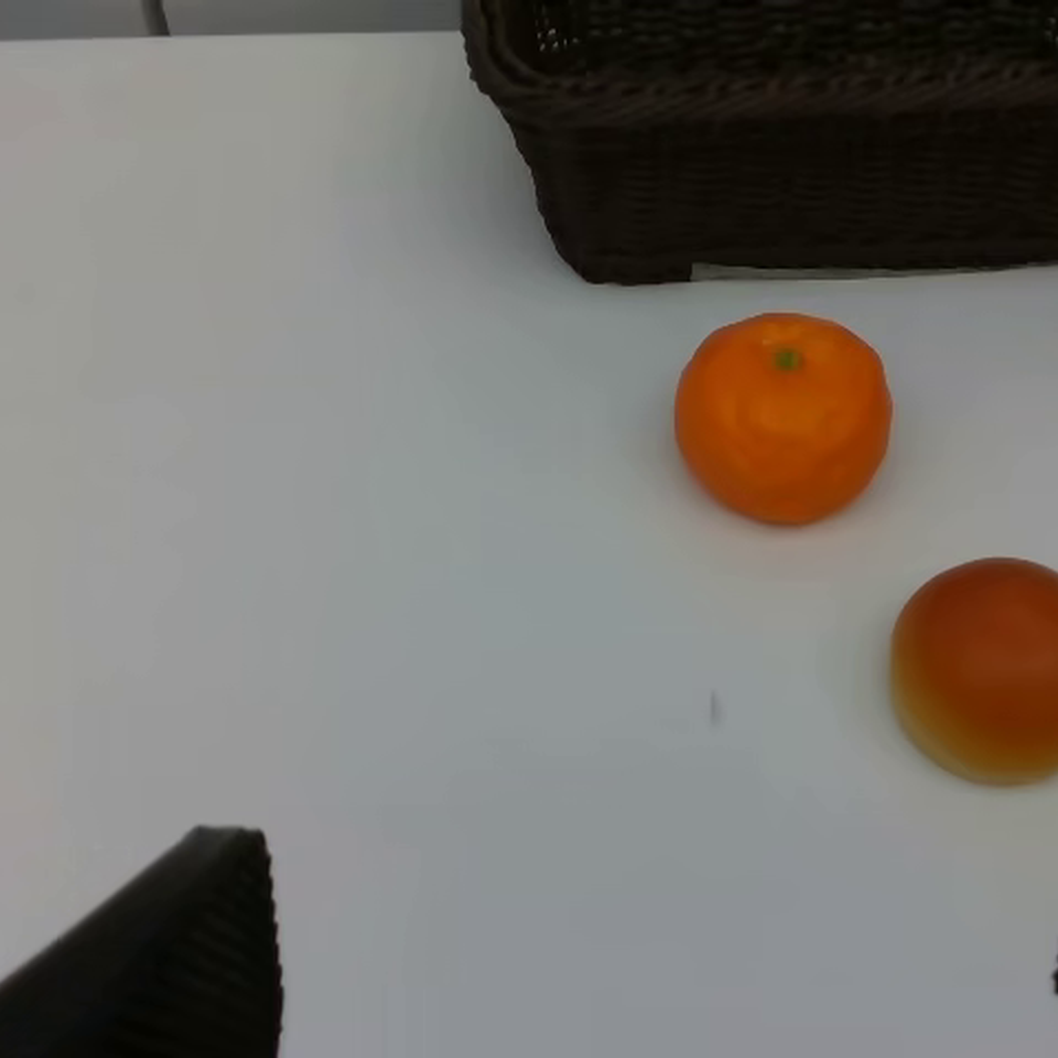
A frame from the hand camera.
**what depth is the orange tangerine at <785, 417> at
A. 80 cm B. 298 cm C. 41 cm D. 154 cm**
C

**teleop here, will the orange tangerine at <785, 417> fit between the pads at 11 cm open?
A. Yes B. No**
A

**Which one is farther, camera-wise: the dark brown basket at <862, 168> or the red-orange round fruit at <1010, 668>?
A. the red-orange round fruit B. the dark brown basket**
B

